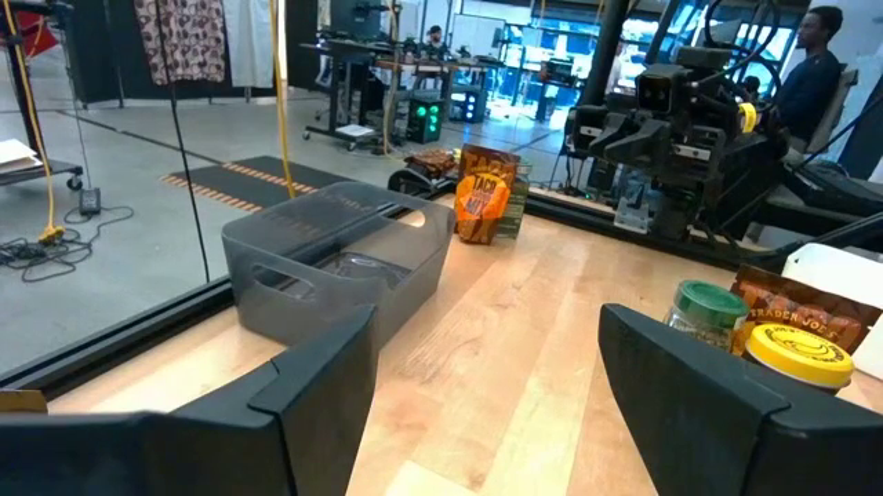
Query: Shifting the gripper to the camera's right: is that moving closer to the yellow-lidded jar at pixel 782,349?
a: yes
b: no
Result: a: yes
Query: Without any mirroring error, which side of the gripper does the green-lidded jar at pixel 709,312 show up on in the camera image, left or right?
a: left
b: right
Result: b: right
